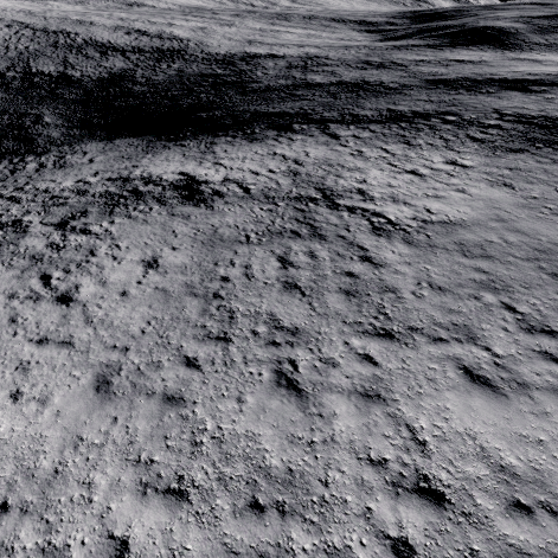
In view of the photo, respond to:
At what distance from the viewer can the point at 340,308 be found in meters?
10.6

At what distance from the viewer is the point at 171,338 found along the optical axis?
1006 centimetres

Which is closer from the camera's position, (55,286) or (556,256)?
(556,256)

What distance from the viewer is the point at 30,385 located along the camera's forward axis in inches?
350

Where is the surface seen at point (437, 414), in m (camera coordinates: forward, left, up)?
(7.09, -3.13, -2.66)

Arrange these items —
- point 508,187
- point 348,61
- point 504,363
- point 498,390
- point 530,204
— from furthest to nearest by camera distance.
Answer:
1. point 348,61
2. point 508,187
3. point 530,204
4. point 504,363
5. point 498,390

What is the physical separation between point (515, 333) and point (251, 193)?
593 inches

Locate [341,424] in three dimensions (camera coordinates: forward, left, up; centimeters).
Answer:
(710, -123, -283)

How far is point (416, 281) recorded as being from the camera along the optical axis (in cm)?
1152

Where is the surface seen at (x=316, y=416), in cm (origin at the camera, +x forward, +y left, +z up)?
(733, -77, -274)

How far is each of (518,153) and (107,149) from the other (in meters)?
36.2

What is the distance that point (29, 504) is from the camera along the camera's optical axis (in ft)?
20.6

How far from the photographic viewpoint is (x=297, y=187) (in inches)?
821

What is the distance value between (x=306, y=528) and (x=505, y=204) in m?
16.3

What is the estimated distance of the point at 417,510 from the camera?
218 inches

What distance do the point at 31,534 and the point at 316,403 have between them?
507 centimetres

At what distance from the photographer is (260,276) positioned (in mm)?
12644

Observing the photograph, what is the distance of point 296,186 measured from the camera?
69.1 ft

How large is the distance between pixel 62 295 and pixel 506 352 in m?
13.1

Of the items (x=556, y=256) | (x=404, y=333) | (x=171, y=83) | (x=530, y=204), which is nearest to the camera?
(x=404, y=333)

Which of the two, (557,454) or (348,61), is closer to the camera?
(557,454)

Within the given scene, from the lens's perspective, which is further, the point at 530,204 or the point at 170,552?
the point at 530,204

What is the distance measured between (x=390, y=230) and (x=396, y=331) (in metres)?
6.58
